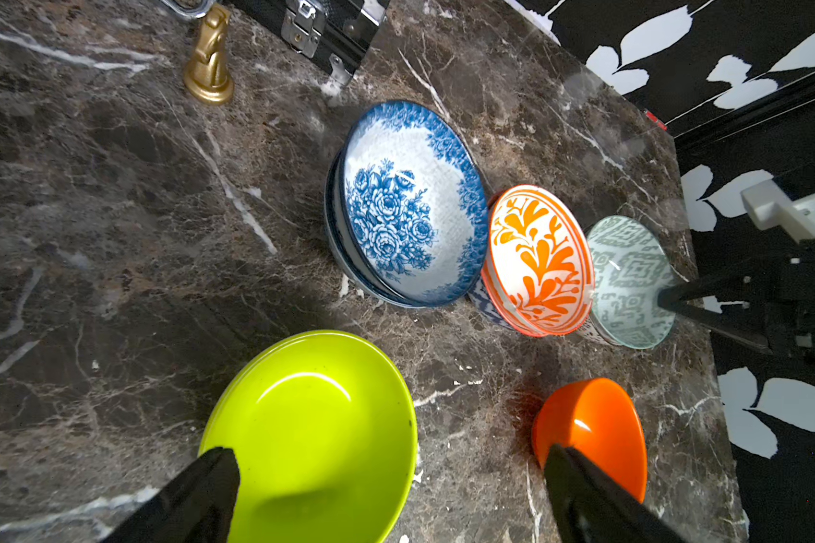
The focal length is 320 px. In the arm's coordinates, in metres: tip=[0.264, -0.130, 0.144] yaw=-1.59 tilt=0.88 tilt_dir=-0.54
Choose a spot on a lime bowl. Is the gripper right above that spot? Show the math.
Lime bowl: pixel (314, 412)
Where the gripper would land: (289, 415)
Offset right in the picture ~ 0.016 m
Offset up in the picture ~ 0.000 m
Picture right, in the arm's axes = (cos(yaw), sin(yaw)) = (cos(-1.59), sin(-1.59)) = (-0.019, -1.000)
Picture up, in the arm's axes = (-sin(yaw), cos(yaw)) = (1.000, -0.019)
Move = offset right * picture right + offset up * picture up = 0.016 * (-0.019, -1.000) + 0.000 * (1.000, -0.019) = (0.000, -0.016) m
Goal = tip + move = (0.264, -0.130) + (0.000, -0.016) = (0.264, -0.146) m
Length of the move = sqrt(0.000**2 + (-0.016)**2) = 0.016 m
Lined up (within 0.02 m)? 0.016 < 0.02, so yes
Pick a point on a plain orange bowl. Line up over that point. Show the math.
Plain orange bowl: pixel (586, 418)
Where the gripper would land: (289, 415)
Offset right in the picture ~ 0.280 m
Offset up in the picture ~ -0.019 m
Picture right, in the arm's axes = (cos(yaw), sin(yaw)) = (cos(-1.59), sin(-1.59)) = (-0.019, -1.000)
Picture up, in the arm's axes = (-sin(yaw), cos(yaw)) = (1.000, -0.019)
Move = offset right * picture right + offset up * picture up = 0.280 * (-0.019, -1.000) + (-0.019) * (1.000, -0.019) = (-0.024, -0.280) m
Goal = tip + move = (0.264, -0.130) + (-0.024, -0.280) = (0.240, -0.410) m
Length of the move = sqrt((-0.024)**2 + (-0.280)**2) = 0.281 m
Lined up to begin with (within 0.02 m)? 0.281 >= 0.02, so no
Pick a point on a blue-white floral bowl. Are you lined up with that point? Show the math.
Blue-white floral bowl: pixel (413, 196)
Where the gripper would land: (289, 415)
Offset right in the picture ~ 0.075 m
Offset up in the picture ~ 0.143 m
Picture right, in the arm's axes = (cos(yaw), sin(yaw)) = (cos(-1.59), sin(-1.59)) = (-0.019, -1.000)
Picture up, in the arm's axes = (-sin(yaw), cos(yaw)) = (1.000, -0.019)
Move = offset right * picture right + offset up * picture up = 0.075 * (-0.019, -1.000) + 0.143 * (1.000, -0.019) = (0.142, -0.078) m
Goal = tip + move = (0.264, -0.130) + (0.142, -0.078) = (0.406, -0.208) m
Length of the move = sqrt(0.142**2 + (-0.078)**2) = 0.162 m
Lined up (within 0.02 m)? 0.162 >= 0.02, so no
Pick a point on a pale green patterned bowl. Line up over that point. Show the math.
Pale green patterned bowl: pixel (628, 320)
Where the gripper would land: (289, 415)
Offset right in the picture ~ 0.312 m
Offset up in the picture ~ 0.068 m
Picture right, in the arm's axes = (cos(yaw), sin(yaw)) = (cos(-1.59), sin(-1.59)) = (-0.019, -1.000)
Picture up, in the arm's axes = (-sin(yaw), cos(yaw)) = (1.000, -0.019)
Move = offset right * picture right + offset up * picture up = 0.312 * (-0.019, -1.000) + 0.068 * (1.000, -0.019) = (0.062, -0.313) m
Goal = tip + move = (0.264, -0.130) + (0.062, -0.313) = (0.326, -0.443) m
Length of the move = sqrt(0.062**2 + (-0.313)**2) = 0.319 m
Lined up to begin with (within 0.02 m)? 0.319 >= 0.02, so no
